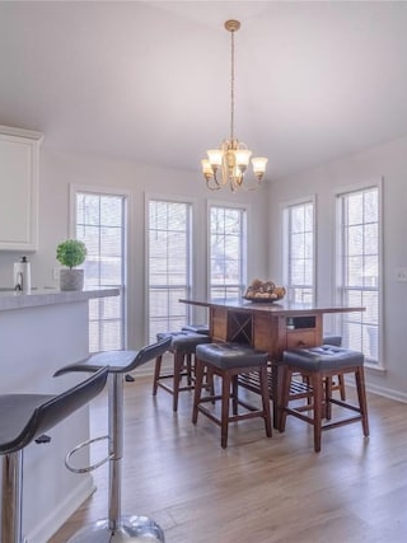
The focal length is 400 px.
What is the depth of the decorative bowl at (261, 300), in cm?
327.8
